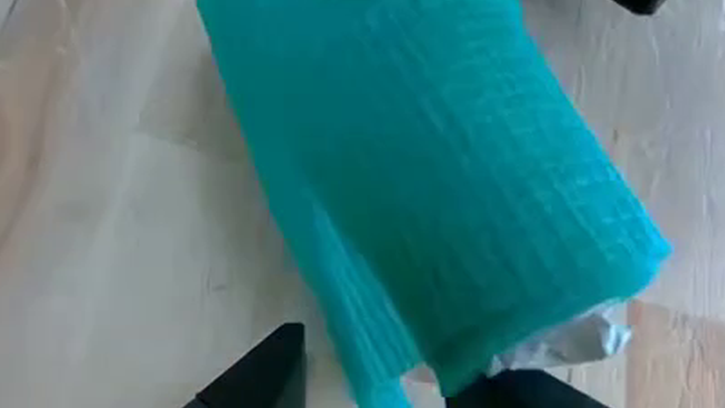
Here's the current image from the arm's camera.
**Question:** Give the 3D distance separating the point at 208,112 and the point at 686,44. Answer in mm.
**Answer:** 155

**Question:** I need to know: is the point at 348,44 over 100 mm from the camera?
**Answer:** nope

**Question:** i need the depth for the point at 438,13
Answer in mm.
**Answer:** 85

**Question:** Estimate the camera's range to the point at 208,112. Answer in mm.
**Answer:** 144

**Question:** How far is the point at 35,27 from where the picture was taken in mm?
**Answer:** 141

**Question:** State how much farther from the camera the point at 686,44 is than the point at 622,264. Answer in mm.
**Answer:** 127

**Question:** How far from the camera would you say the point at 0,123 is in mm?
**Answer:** 129

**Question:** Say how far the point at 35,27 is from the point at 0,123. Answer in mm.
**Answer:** 27

